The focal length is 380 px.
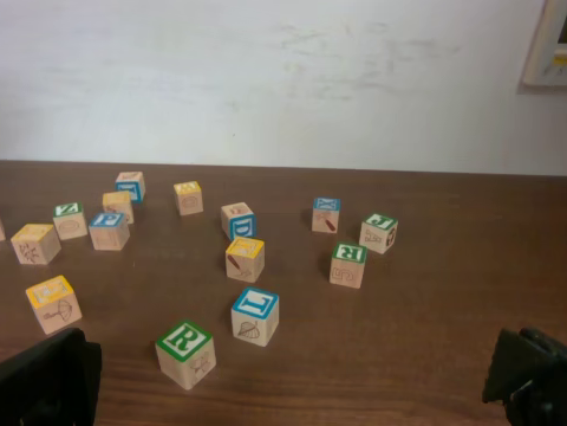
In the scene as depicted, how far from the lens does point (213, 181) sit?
596 millimetres

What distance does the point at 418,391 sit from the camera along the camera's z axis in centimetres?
27.8

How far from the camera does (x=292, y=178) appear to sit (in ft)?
2.013

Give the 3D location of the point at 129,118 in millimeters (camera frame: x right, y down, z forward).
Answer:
(-251, -153, 617)

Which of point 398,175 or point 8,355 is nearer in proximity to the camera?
point 8,355

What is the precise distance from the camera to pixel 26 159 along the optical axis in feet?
2.147

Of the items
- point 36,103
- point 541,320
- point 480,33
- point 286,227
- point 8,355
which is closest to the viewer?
point 8,355

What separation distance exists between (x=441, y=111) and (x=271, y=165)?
11.32 inches

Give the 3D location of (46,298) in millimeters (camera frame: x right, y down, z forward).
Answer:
(-194, 70, 308)

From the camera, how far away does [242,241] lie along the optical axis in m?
0.392

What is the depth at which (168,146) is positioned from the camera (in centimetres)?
64.0

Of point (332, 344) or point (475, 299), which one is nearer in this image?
point (332, 344)

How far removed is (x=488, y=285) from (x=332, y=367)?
19.9 cm

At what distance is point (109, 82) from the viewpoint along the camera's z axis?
58.8 centimetres

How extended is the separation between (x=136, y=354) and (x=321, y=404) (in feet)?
0.482

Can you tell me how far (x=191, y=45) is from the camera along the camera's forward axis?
22.15 inches

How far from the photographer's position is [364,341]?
318 mm

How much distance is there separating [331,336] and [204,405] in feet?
0.379

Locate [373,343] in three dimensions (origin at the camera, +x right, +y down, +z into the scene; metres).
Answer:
(0.074, 0.107, 0.316)

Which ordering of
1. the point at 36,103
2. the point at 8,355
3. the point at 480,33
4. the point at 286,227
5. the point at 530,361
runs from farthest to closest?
the point at 36,103, the point at 480,33, the point at 286,227, the point at 8,355, the point at 530,361

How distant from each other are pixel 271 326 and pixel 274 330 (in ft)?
0.060

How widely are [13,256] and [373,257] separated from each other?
15.61 inches
